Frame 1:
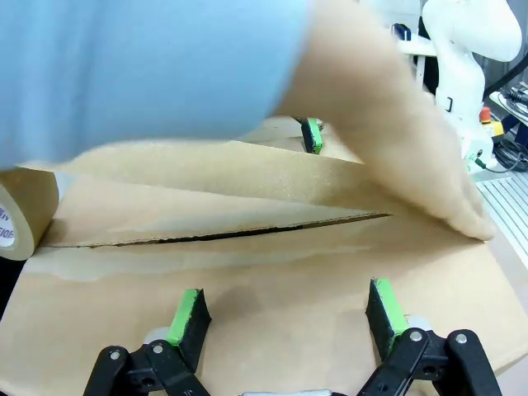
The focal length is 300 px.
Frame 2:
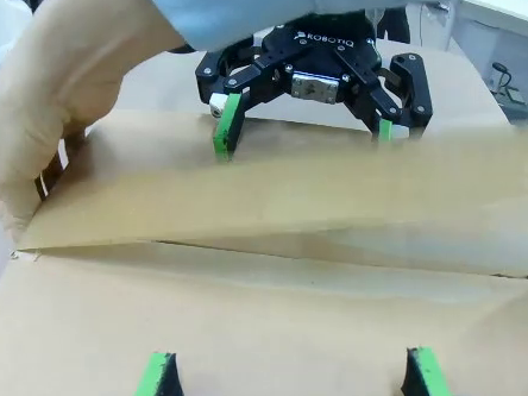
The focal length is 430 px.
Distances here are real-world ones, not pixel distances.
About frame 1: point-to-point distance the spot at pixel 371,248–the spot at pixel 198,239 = 7.8 in
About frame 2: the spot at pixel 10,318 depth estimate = 6.2 in
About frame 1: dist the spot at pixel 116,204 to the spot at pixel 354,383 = 14.4 in
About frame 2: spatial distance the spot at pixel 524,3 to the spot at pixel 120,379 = 70.7 in
